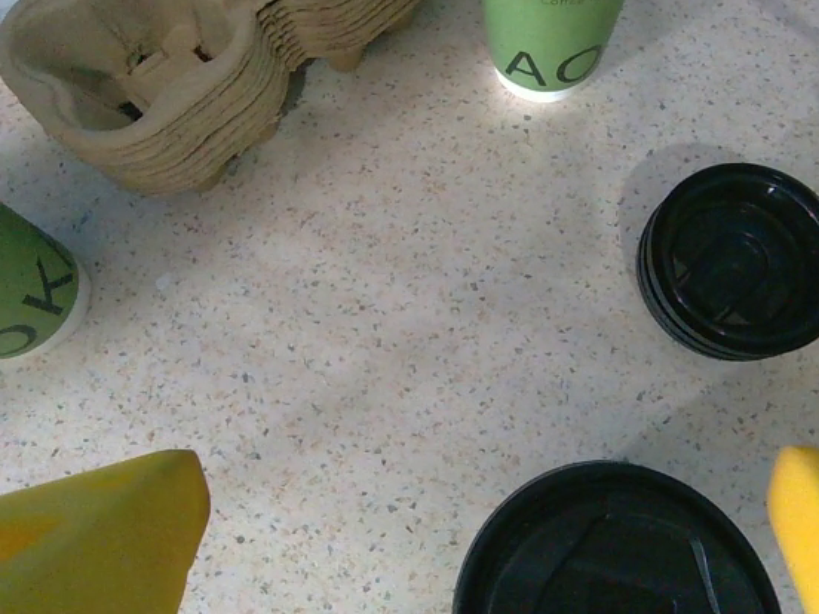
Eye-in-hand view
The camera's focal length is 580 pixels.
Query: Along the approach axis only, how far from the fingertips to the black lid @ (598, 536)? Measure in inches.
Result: roughly 1.4 in
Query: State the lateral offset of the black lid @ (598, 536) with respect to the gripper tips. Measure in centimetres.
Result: right by 3.0 cm
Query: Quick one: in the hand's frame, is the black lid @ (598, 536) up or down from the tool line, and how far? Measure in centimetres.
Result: down by 5.8 cm
